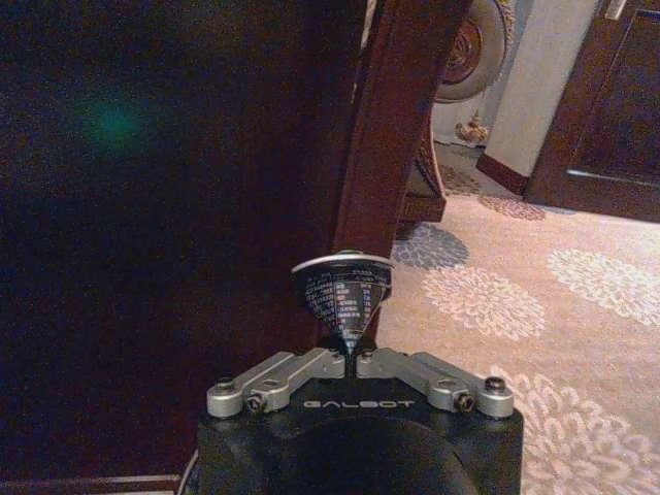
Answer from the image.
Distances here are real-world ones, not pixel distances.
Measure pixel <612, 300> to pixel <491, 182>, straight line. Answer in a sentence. Pixel <612, 300> and pixel <491, 182> sit about 3.4 feet from each other.
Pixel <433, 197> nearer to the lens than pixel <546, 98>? yes
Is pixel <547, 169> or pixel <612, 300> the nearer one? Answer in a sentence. Comparing pixel <547, 169> with pixel <612, 300>, the nearer to the camera is pixel <612, 300>.
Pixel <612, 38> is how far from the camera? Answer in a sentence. The z-distance from the camera to pixel <612, 38> is 5.1 feet.
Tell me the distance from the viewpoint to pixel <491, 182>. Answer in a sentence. Pixel <491, 182> sits 6.9 feet from the camera.
